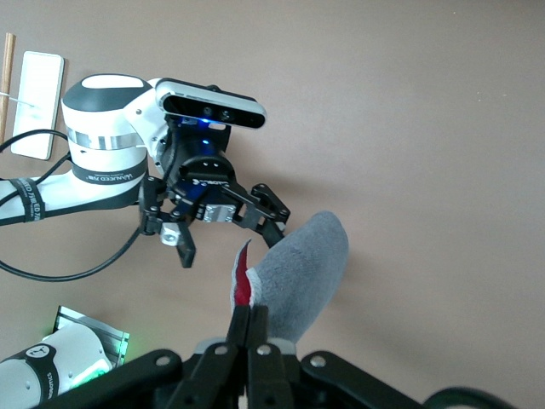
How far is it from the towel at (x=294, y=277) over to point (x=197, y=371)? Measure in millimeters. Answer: 89
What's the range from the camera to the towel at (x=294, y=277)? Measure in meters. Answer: 0.185
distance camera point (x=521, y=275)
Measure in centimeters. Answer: 54.7
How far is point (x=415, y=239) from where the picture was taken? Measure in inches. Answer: 23.1
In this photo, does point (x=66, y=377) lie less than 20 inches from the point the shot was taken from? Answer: no
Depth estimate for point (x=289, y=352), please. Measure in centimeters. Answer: 12.6
